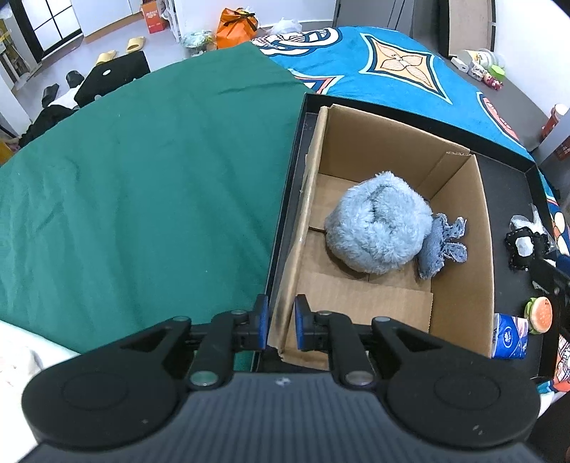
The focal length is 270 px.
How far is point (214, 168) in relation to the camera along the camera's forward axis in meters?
0.279

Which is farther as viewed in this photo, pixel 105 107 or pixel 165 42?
pixel 165 42

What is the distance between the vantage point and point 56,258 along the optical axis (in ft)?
0.776

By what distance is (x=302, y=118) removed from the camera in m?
0.281

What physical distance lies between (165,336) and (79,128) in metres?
0.437

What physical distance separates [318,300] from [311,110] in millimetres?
228

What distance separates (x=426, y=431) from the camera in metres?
0.037

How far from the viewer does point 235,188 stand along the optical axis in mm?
269

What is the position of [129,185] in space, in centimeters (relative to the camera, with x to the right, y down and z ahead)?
(-18.0, -6.2, 27.2)

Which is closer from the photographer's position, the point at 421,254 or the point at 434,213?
the point at 421,254

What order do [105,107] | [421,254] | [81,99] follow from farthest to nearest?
[81,99], [105,107], [421,254]

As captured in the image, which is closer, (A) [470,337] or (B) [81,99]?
(A) [470,337]

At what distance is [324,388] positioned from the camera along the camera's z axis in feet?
0.182

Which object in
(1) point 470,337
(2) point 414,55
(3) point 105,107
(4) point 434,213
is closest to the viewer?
(1) point 470,337

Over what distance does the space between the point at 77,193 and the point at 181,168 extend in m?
0.158

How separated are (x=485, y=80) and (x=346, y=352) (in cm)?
77.5

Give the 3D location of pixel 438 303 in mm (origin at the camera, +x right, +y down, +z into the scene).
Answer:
(137, 57, 199)

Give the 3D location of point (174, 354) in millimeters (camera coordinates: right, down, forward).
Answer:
(-33, 36, 71)

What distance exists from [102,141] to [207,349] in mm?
374

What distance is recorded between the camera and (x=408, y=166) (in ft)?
0.715

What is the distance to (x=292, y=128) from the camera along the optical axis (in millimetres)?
304

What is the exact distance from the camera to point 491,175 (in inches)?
10.99

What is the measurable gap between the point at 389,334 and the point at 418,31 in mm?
742
